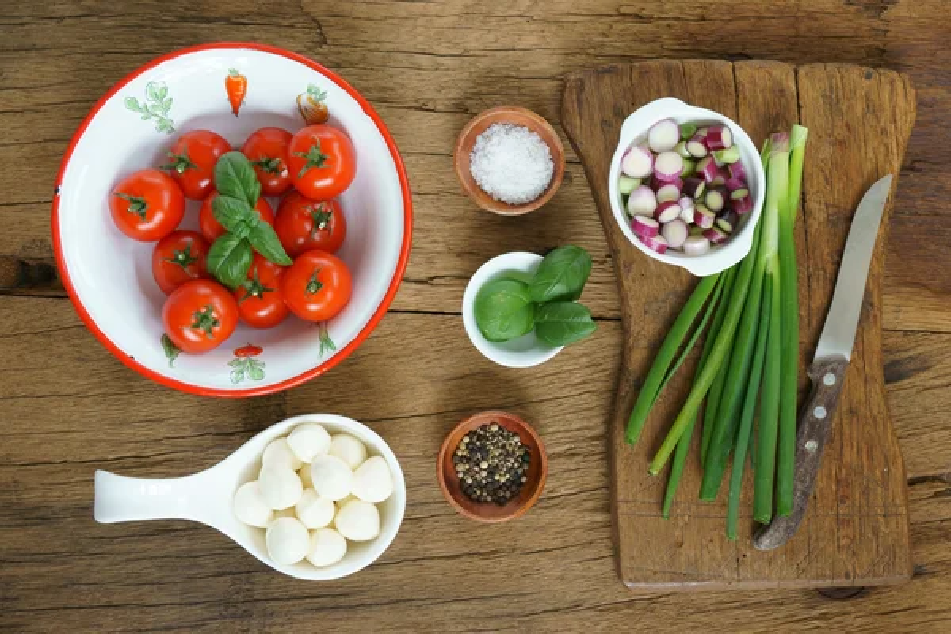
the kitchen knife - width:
2.0 cm
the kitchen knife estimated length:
24.2 cm
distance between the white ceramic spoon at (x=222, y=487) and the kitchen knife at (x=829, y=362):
38.6 cm
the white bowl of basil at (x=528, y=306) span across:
6.9 cm
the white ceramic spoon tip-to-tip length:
18.6 cm
